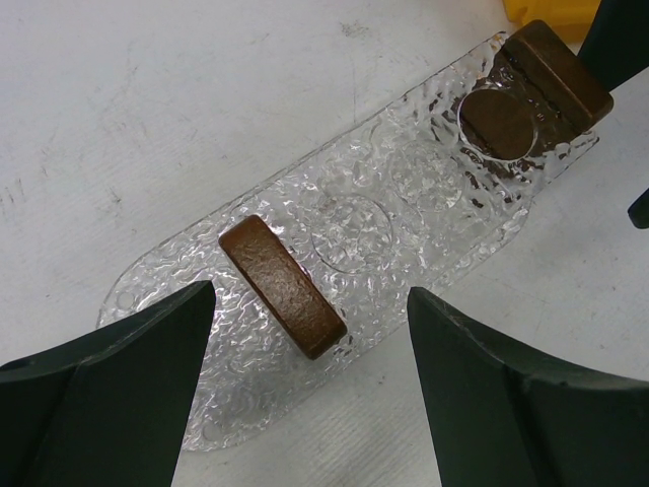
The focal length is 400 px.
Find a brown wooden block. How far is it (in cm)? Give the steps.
Pixel: (309, 320)
Edges: (236, 225), (330, 346)
Apparent span = √((330 − 236)² + (346 − 225)²) = 153 px
Physical span ≈ 5.8 cm
Depth = focal length × physical span ÷ apparent span = 400 × 5.8 ÷ 153 = 15.2 cm
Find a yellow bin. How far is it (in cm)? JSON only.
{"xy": [571, 17], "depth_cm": 26.7}
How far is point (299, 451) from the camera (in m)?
0.213
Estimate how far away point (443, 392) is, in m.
0.105
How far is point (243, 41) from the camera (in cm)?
26.5
